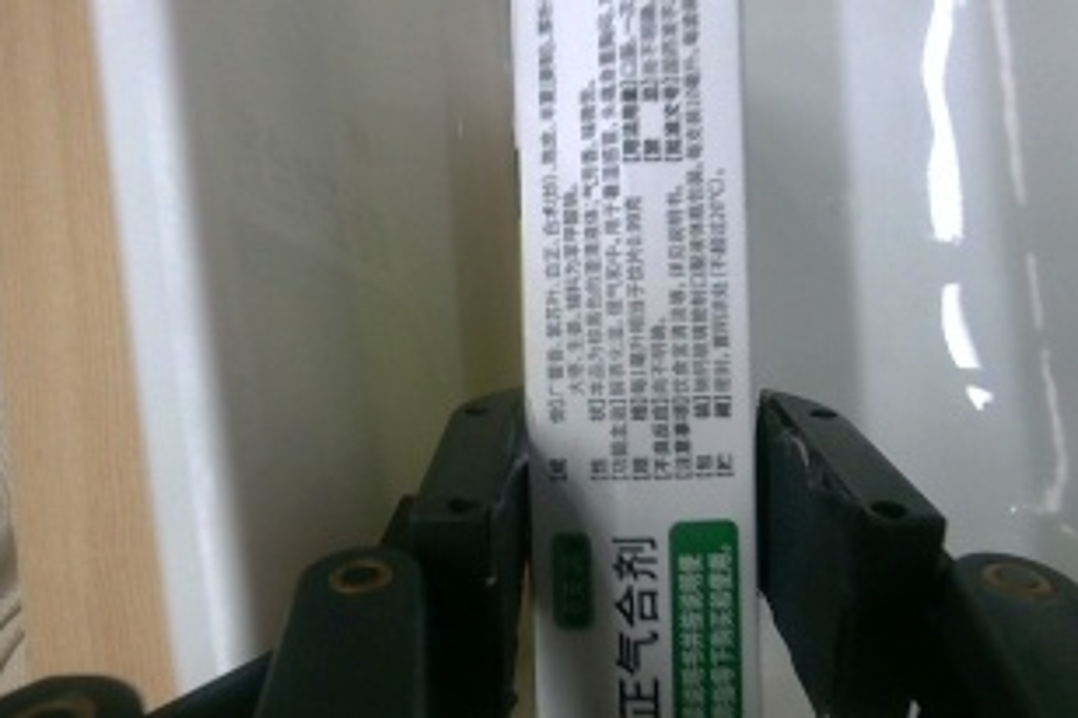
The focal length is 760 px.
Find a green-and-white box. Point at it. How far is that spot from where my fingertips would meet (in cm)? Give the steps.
Where the fingertips would meet: pixel (625, 464), depth ≈ 11.2 cm
Green-and-white box: pixel (624, 61), depth ≈ 8.8 cm
Ahead = object depth - fingertip depth = 8.8 - 11.2 = -2.4 cm
Right of the fingertips ≈ -0.2 cm
Down from the fingertips ≈ -4.8 cm
Straight-line distance = √(ahead² + right² + down²) = √((-2.4)² + (-0.2)² + (-4.8)²) = 5.4 cm
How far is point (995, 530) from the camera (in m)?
0.179
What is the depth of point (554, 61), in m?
0.089
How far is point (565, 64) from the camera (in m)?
0.089
